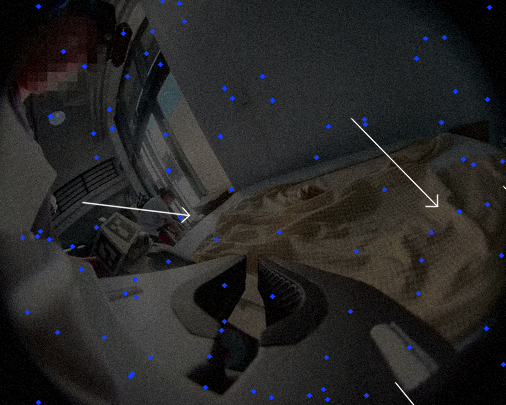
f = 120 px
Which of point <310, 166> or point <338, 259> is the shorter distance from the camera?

point <338, 259>

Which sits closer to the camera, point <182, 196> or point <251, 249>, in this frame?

point <251, 249>

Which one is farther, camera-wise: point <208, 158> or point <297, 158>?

point <208, 158>

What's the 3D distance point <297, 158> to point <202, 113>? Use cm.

71.3 cm

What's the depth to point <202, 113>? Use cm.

69.9 cm

